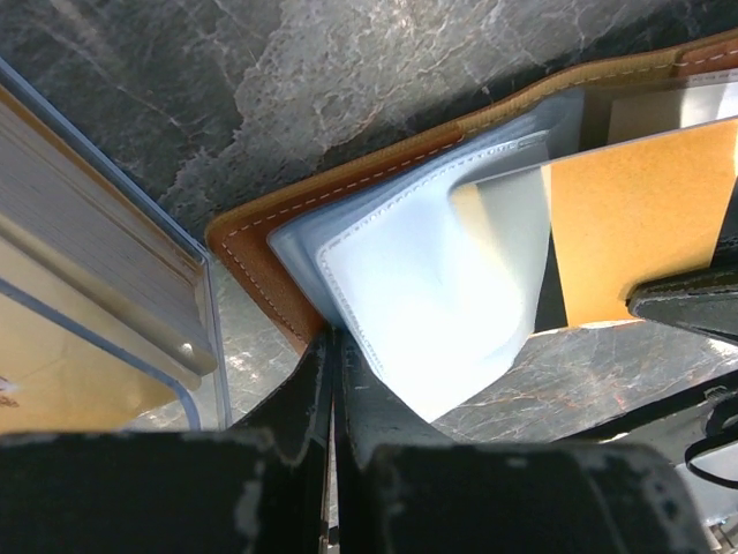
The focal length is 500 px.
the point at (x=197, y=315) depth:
9.8 cm.
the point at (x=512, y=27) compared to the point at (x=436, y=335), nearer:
The point at (x=512, y=27).
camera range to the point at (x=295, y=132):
9.9 cm.
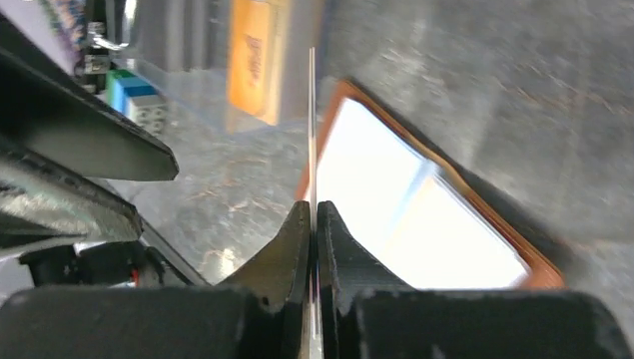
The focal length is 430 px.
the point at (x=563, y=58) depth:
17.3 cm.
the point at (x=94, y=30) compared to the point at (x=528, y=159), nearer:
The point at (x=528, y=159).
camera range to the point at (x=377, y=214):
25.3 cm.
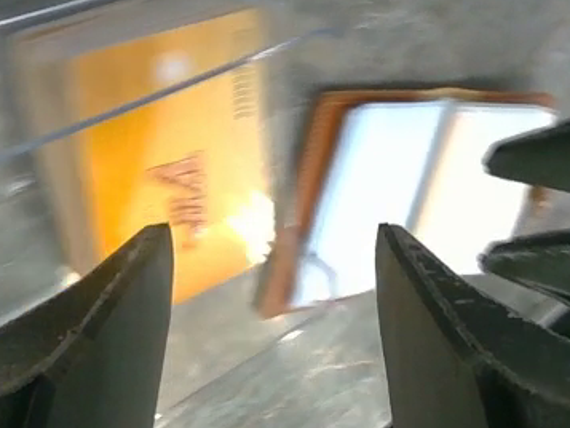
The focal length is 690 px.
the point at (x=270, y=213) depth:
27.4 cm.
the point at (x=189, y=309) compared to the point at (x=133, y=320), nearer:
The point at (x=133, y=320).
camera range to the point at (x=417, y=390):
10.6 cm.
